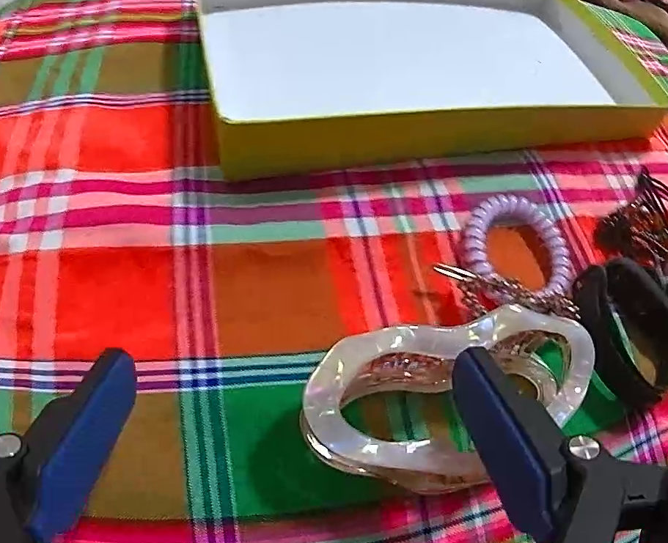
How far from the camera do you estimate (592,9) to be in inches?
13.29

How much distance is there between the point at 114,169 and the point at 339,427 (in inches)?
5.36

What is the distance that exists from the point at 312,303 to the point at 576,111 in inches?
6.37

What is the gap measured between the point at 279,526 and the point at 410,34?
0.26 metres

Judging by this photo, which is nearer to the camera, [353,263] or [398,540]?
[398,540]

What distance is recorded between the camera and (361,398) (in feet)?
0.48

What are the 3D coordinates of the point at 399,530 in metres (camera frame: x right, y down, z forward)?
(0.022, 0.083, 0.126)

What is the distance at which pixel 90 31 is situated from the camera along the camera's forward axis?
8.41 inches

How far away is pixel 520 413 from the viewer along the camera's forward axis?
0.286 ft

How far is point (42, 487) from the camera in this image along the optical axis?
60 millimetres

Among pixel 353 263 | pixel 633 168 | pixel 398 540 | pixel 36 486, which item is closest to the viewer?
pixel 36 486

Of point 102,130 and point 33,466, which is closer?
point 33,466

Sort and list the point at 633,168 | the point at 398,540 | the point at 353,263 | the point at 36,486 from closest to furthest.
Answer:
the point at 36,486
the point at 398,540
the point at 353,263
the point at 633,168

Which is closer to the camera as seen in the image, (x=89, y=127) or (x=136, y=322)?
(x=136, y=322)

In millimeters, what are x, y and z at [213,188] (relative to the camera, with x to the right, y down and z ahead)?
(-48, -33, 172)

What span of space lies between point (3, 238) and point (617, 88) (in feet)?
1.22

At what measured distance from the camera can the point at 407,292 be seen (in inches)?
6.54

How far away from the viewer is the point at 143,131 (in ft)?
0.60

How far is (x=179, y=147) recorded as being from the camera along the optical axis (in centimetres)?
18.1

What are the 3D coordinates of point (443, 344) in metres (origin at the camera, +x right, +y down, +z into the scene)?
(0.031, 0.021, 0.124)

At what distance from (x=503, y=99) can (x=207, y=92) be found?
0.16 m

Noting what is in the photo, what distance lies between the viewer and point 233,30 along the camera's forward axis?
0.23 metres

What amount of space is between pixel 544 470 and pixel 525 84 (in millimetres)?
238
